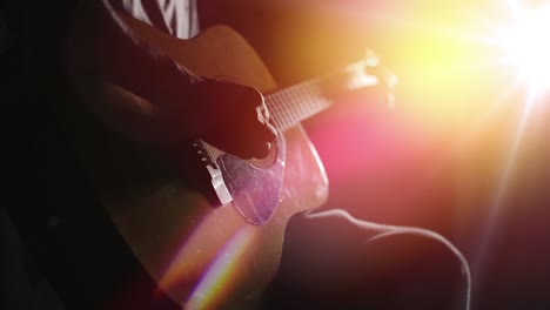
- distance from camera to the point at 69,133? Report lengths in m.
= 1.274
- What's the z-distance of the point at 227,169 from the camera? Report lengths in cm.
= 141.5
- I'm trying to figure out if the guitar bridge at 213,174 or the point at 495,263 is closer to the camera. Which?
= guitar bridge at 213,174
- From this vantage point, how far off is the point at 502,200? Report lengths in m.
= 2.026
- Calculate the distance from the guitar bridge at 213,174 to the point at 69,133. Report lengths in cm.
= 23.7
